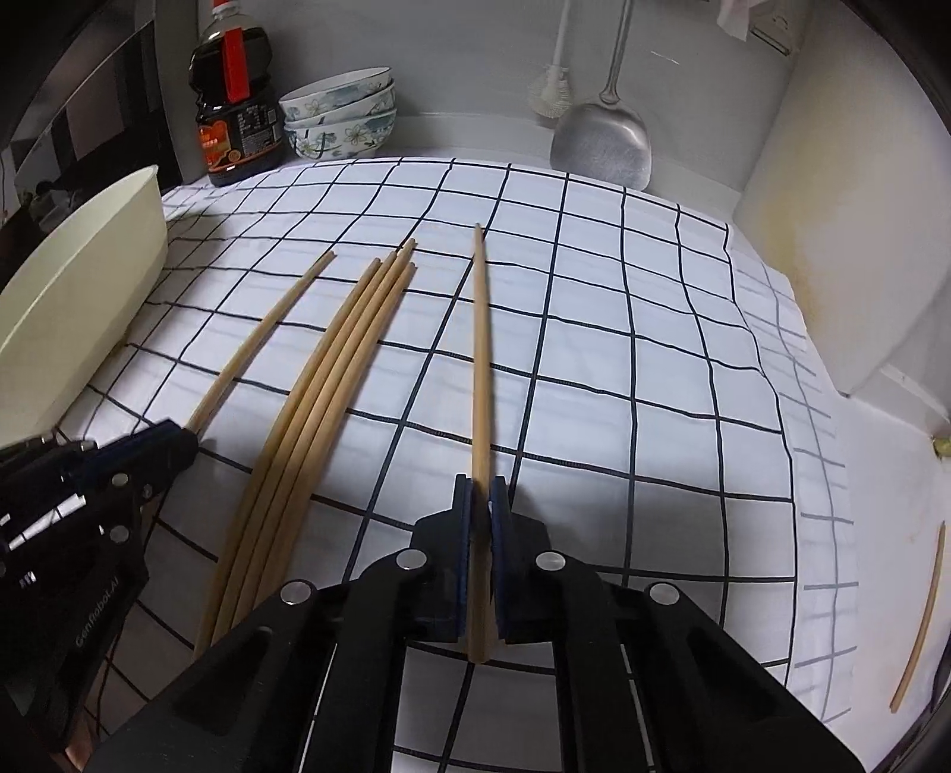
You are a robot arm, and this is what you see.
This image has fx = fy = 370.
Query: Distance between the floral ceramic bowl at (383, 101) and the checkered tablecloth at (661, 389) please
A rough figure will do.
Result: Close to 34 centimeters.
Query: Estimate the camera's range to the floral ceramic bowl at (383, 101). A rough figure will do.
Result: 25 centimeters or so.
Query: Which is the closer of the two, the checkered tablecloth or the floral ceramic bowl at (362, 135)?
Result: the checkered tablecloth
